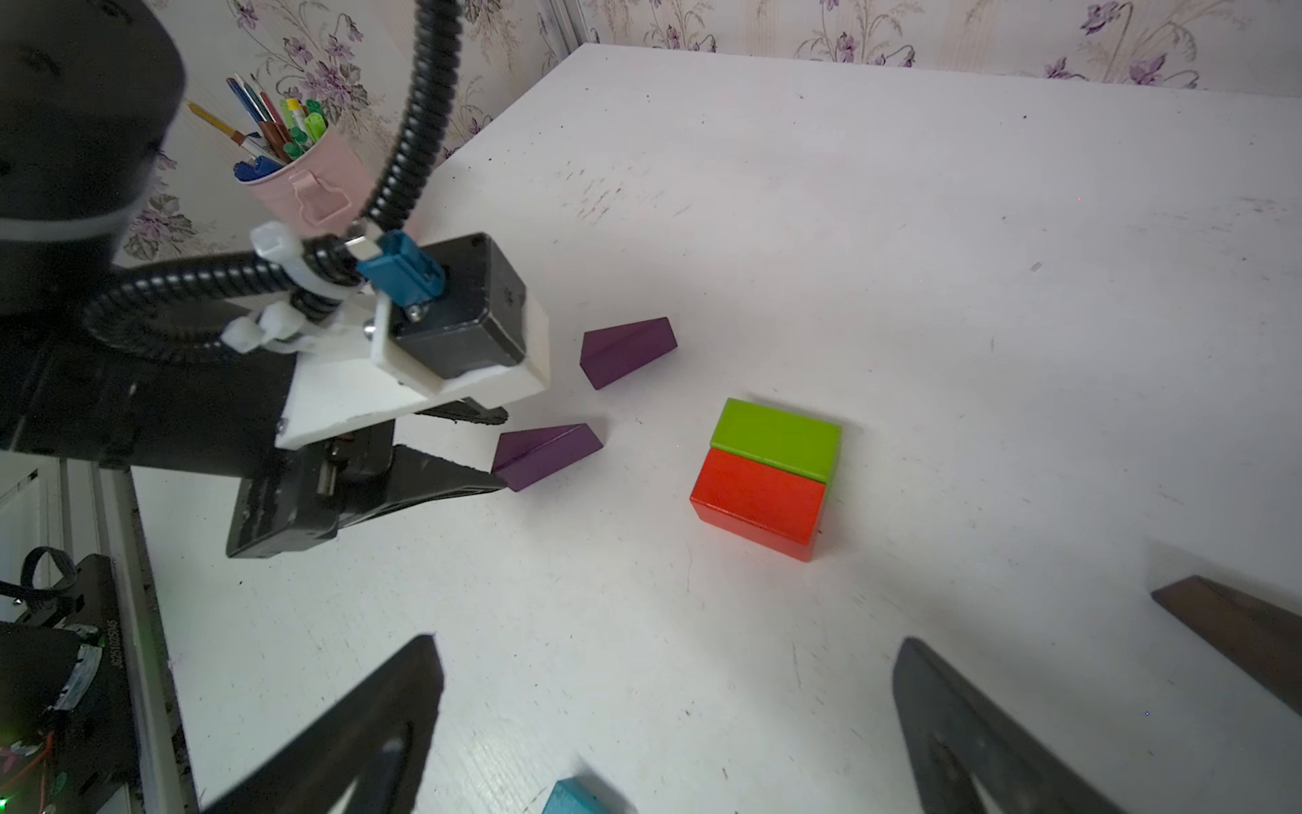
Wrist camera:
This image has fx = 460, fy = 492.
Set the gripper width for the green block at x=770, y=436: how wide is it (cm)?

2.9 cm

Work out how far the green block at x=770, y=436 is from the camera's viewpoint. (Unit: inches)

9.2 in

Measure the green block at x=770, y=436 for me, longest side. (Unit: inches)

2.4 in

